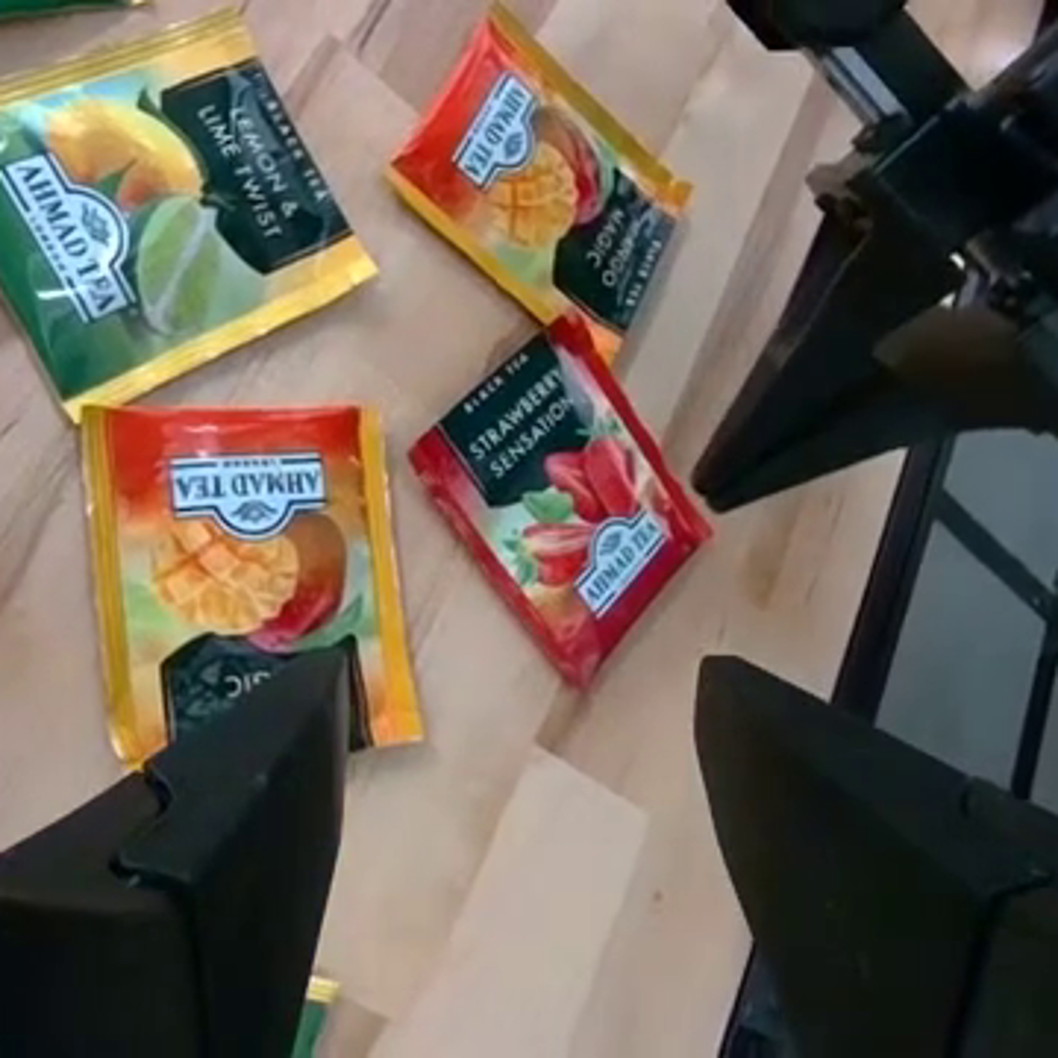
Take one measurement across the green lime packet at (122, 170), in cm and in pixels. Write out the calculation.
Real size ≈ 6.5 cm
Edges: (65, 63), (220, 354)
Size in pixels = √((220 − 65)² + (354 − 63)²) = 330 px
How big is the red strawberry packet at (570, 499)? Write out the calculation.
Real size ≈ 7.4 cm
Edges: (485, 378), (646, 606)
Size in pixels = √((646 − 485)² + (606 − 378)²) = 279 px
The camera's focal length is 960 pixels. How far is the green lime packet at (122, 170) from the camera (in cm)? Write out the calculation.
Depth = focal length × real size ÷ size in pixels = 960 × 6.5 ÷ 330 = 18.9 cm
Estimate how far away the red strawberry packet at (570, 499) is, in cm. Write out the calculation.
Depth = focal length × real size ÷ size in pixels = 960 × 7.4 ÷ 279 = 25.5 cm
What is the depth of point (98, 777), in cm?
18.4
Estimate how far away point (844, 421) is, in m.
0.214
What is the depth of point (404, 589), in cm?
22.2
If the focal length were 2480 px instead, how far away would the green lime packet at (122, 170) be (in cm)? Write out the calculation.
Depth = focal length × real size ÷ size in pixels = 2480 × 6.5 ÷ 330 = 48.8 cm
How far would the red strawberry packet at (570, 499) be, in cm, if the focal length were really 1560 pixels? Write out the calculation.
Depth = focal length × real size ÷ size in pixels = 1560 × 7.4 ÷ 279 = 41.4 cm
